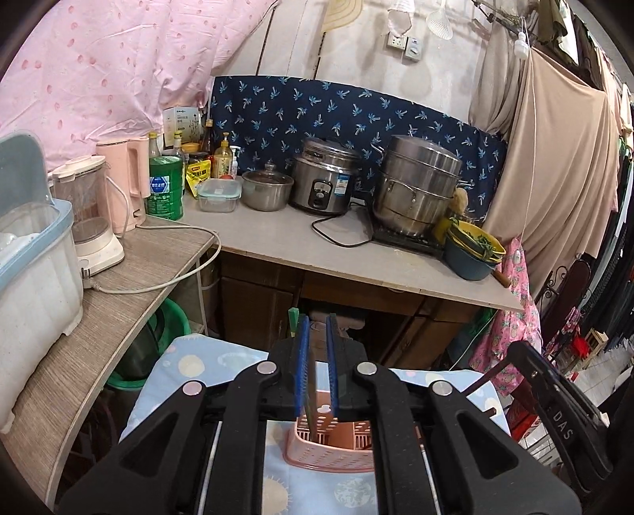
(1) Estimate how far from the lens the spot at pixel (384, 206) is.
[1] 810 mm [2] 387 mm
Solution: [1]
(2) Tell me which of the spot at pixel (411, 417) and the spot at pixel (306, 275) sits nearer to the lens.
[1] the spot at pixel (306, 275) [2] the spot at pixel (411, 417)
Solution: [2]
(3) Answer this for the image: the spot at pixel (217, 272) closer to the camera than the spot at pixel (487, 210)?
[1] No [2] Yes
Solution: [2]
